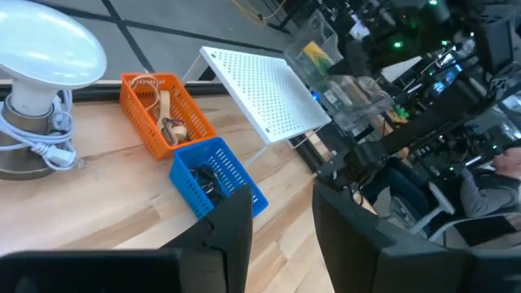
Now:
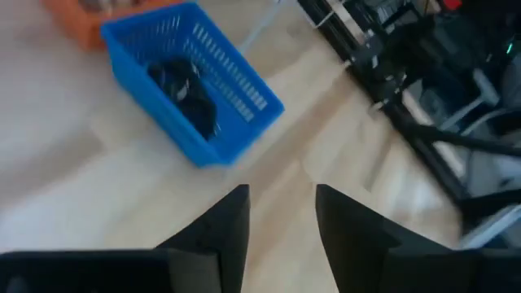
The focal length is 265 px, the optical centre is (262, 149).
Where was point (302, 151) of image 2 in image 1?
[279, 235]
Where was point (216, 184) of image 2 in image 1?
hidden
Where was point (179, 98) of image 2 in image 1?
[207, 191]
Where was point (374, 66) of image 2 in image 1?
[334, 177]
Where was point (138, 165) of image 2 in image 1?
[177, 231]
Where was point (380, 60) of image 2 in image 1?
[338, 174]
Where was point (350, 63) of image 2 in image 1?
[317, 174]
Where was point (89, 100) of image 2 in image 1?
[155, 188]
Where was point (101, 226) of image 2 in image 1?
hidden
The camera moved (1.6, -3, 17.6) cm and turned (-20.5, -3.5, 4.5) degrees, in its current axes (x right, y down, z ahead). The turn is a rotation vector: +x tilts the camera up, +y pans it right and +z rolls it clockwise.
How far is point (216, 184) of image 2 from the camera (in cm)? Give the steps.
Same point in image 1: hidden, so can't triangulate
Estimated depth ≈ 27.6 cm
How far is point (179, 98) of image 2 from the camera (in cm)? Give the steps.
Same point in image 1: (207, 191)
Lens distortion: small
Corrected for the turn = (207, 191) rotated by (20.5, 3.5, -4.5) degrees = (223, 99)
Disparity in x = 223 - 179 = 44 px
Pixels from centre = 223 - 262 = -39 px
Depth = (focal length · move right - pixels from centre · move ahead) / disparity = (265 · 1.6 - (-39) · 17.6) / 44 = (424 - (-686.4)) / 44 = 1110.4 / 44 = 25.2 cm
